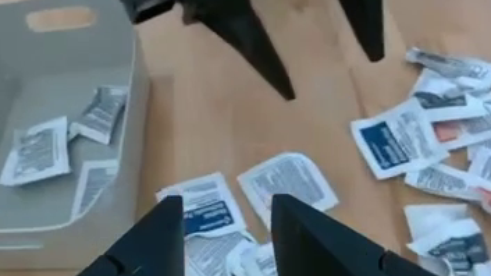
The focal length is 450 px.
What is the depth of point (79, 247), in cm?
26.3
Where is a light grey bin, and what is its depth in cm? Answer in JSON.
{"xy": [21, 77], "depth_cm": 40.1}
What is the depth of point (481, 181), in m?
0.274
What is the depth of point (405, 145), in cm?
30.0
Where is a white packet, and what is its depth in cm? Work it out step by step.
Position in the image: (395, 140)
Edge pixels: (363, 155), (431, 127)
Apparent size = √((431 - 363)² + (155 - 127)²) = 74 px
Real size ≈ 5.0 cm
Depth = focal length × real size / apparent size = 450 × 5.0 / 74 = 30.4 cm
